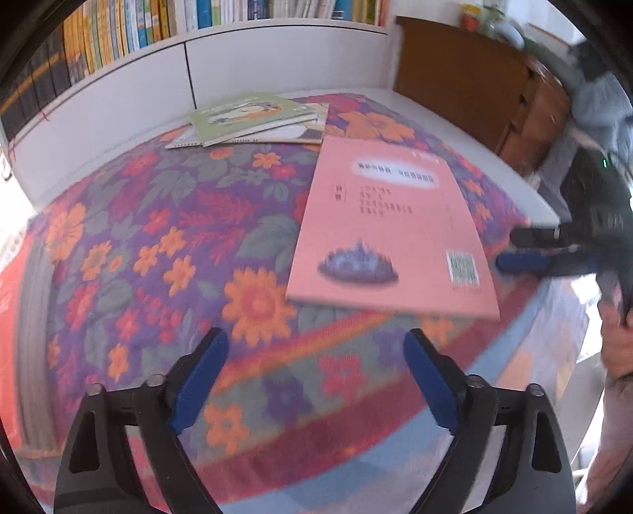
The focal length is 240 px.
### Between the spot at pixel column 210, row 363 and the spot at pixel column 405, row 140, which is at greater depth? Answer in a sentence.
The spot at pixel column 405, row 140 is the farther one.

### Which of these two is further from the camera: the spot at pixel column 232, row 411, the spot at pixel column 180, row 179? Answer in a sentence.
The farther one is the spot at pixel column 180, row 179.

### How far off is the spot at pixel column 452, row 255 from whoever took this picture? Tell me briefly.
Somewhere near 7.1 inches.

